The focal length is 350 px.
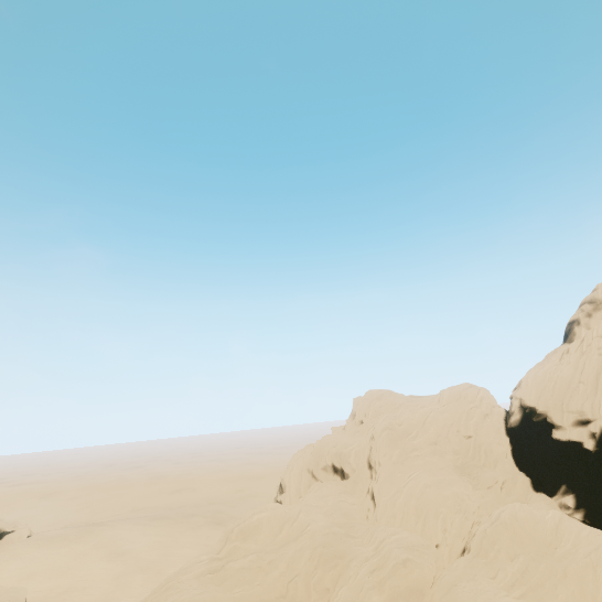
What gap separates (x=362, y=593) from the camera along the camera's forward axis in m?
33.8

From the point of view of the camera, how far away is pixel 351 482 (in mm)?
53316

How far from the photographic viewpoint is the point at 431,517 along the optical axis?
42.1 metres

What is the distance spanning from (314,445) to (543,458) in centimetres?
3443

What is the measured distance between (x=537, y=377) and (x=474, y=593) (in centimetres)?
2934

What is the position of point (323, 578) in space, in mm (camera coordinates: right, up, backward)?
(2406, -27633, -36536)

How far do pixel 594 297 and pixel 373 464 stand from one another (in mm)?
40409

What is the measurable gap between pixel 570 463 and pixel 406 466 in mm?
20038

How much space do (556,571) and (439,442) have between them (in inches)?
786

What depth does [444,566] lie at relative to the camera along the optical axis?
40486 mm

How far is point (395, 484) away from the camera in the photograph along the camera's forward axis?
46.9 metres

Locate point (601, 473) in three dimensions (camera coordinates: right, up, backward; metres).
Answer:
(33.48, -19.17, -38.82)

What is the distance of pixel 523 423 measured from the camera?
49.6m

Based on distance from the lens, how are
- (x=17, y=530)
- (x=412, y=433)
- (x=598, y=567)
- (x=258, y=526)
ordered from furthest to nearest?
1. (x=17, y=530)
2. (x=412, y=433)
3. (x=258, y=526)
4. (x=598, y=567)

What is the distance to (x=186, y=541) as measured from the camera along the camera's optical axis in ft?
230

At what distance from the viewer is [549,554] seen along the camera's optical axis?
35524 mm

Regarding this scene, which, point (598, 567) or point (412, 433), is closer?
point (598, 567)

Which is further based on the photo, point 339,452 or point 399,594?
point 339,452

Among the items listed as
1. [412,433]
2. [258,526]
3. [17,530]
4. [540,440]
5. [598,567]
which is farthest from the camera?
[17,530]

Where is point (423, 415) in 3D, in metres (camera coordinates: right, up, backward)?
(20.13, -18.51, -57.40)

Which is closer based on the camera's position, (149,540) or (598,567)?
(598,567)

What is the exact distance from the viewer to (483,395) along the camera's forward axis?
188 feet

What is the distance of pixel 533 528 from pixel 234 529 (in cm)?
3248
